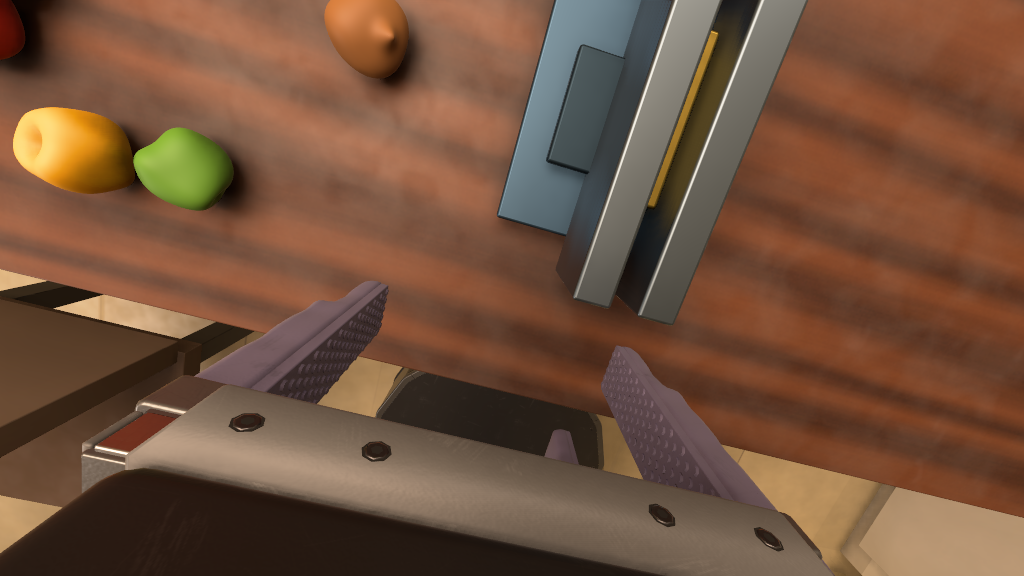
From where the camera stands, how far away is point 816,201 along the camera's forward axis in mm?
261

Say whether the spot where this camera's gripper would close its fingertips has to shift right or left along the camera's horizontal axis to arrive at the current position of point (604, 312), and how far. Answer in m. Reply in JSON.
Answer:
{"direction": "right", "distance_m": 0.074}

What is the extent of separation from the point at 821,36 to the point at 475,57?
8.37 inches

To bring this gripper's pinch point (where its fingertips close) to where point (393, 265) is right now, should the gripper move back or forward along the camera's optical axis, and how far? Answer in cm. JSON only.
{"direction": "forward", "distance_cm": 8.2}

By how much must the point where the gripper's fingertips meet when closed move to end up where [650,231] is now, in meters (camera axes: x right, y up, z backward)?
(0.079, 0.054, -0.017)

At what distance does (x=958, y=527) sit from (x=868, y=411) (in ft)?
4.463

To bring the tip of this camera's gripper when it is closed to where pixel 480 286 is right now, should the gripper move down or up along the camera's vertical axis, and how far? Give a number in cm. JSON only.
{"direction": "up", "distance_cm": 2.5}

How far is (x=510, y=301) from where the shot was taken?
0.275 meters

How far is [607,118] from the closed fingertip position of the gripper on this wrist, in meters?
0.137

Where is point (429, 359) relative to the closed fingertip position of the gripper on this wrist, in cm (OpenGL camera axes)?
(-5.5, -2.9, -10.1)

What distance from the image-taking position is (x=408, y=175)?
251mm

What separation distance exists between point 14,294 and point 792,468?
6.604 ft

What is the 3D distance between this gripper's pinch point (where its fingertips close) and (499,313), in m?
0.093

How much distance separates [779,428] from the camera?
12.09 inches

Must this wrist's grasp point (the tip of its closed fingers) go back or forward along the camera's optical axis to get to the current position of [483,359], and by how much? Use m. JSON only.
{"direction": "forward", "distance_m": 0.102}

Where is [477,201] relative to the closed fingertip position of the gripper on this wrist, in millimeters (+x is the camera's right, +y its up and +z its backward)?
(-17, 82, -72)

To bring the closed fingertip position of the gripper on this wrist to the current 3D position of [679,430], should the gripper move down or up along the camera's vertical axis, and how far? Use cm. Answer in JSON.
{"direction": "down", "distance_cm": 2.1}

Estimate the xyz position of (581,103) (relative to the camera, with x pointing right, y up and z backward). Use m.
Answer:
(0.039, 0.104, -0.216)

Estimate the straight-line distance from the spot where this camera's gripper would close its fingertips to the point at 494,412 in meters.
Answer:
0.788

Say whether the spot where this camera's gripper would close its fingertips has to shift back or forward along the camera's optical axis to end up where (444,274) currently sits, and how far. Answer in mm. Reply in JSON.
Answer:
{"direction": "forward", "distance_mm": 84}
